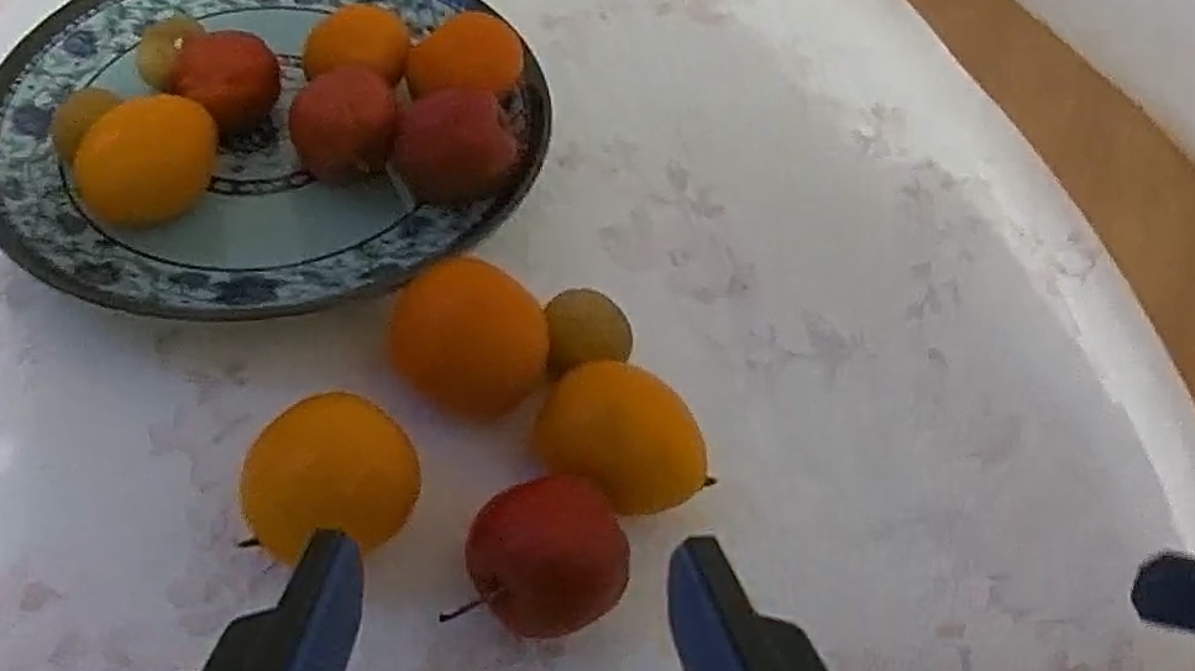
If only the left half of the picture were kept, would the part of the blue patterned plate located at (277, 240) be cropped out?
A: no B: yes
A
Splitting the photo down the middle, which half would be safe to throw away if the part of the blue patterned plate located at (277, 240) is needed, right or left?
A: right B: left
A
